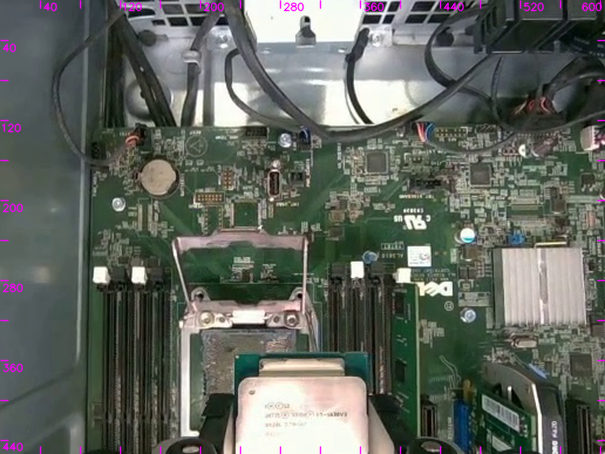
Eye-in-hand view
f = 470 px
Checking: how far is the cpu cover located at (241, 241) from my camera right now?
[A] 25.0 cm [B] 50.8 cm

A

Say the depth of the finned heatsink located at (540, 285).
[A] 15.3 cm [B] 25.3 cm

B

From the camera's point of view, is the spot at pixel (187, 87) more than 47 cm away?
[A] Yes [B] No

B

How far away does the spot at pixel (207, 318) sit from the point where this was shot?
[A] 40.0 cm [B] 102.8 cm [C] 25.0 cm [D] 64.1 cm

C

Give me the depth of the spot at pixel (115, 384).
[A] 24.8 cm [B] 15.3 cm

A

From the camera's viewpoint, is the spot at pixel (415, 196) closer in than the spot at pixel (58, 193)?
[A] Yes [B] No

B

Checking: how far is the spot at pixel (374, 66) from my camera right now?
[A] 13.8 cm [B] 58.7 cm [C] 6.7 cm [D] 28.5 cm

D

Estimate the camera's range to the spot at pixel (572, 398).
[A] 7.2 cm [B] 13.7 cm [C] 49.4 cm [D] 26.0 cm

D

